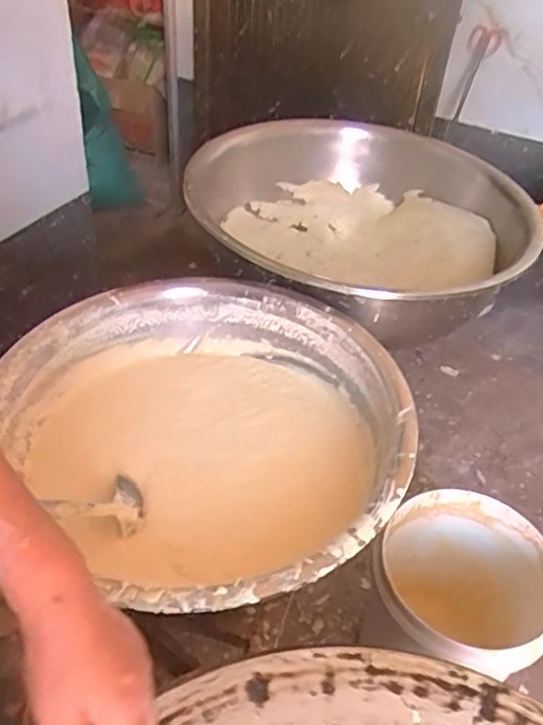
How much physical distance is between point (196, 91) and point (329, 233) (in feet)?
4.340

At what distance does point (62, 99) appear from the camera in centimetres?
141.1

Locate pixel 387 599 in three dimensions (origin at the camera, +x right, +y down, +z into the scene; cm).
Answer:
(18.8, 38.4, 99.8)

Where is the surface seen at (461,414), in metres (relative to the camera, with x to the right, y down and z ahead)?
(0.574, 0.157, 1.860)

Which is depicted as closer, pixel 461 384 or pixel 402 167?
pixel 402 167

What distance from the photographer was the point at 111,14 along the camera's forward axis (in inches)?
95.38

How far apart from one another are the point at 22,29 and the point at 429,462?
54.60 inches

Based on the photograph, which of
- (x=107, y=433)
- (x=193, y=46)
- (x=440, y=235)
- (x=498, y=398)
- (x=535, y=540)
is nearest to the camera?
(x=107, y=433)

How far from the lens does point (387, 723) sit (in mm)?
506

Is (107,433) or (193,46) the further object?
(193,46)

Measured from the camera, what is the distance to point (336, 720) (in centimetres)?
50.7

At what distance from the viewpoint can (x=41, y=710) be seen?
36.7 cm

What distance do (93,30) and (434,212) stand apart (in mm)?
1762

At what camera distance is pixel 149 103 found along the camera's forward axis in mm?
2577

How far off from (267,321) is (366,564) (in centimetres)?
69.4

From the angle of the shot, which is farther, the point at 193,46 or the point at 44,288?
the point at 193,46

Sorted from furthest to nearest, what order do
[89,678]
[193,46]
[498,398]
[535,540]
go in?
[193,46] → [498,398] → [535,540] → [89,678]

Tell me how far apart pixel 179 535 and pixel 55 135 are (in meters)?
1.021

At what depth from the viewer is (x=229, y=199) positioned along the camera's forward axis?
1.425 meters

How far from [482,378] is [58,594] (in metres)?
1.811

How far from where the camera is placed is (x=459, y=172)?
4.603 ft

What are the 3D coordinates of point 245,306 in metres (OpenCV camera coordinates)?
(-0.042, -0.091, 1.030)

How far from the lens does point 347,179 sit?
1563 millimetres
